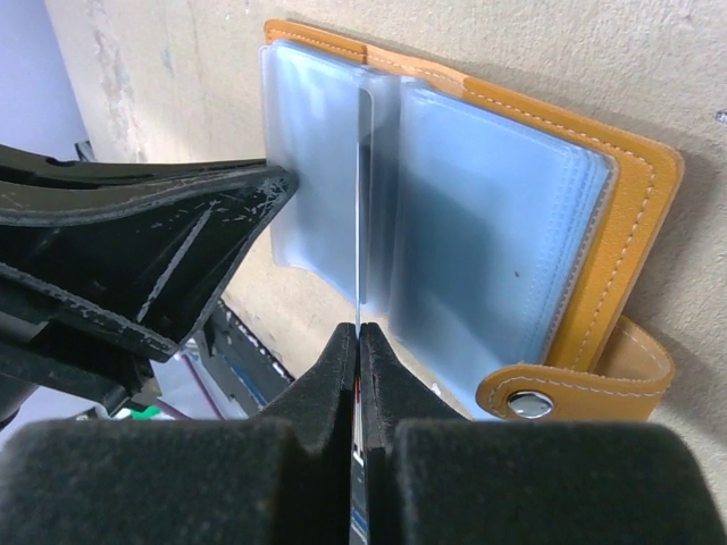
* **camera range to pixel (675, 200):** 10 centimeters
* **camera range to pixel (478, 226):** 13 centimeters
* **camera range to pixel (111, 370):** 17 centimeters
